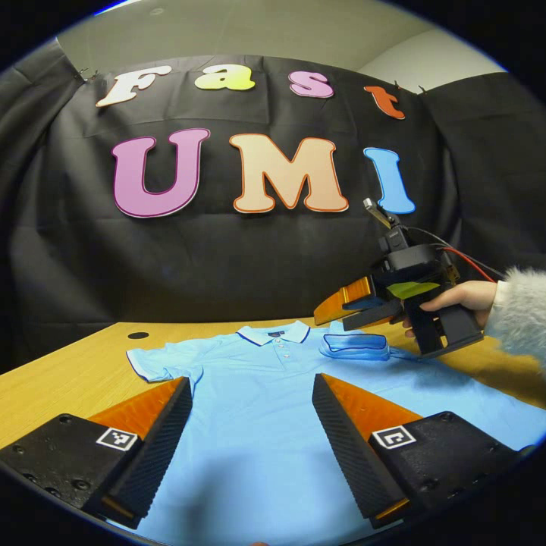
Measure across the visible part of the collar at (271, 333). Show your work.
True size ≈ 14.5 cm
Edges: (240, 335), (309, 331)
Size in pixels = √((309 − 240)² + (335 − 331)²) = 69 px
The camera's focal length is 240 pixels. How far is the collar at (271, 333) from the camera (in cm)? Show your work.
Depth = focal length × true size / size in pixels = 240 × 14.5 / 69 = 50.4 cm
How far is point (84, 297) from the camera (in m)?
0.617
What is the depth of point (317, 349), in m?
0.385
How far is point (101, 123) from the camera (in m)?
0.572
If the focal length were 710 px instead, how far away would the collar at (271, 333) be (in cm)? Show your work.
Depth = focal length × true size / size in pixels = 710 × 14.5 / 69 = 149.2 cm
